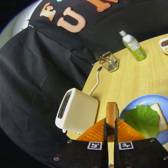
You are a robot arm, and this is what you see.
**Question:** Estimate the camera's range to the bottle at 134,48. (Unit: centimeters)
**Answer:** 31.2 cm

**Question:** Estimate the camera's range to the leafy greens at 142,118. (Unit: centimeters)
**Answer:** 18.4 cm

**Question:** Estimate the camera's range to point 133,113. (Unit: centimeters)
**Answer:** 22.6 cm

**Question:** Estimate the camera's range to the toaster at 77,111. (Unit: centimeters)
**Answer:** 35.5 cm

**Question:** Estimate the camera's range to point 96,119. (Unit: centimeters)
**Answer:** 39.6 cm

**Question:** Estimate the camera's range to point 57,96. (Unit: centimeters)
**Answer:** 100.8 cm

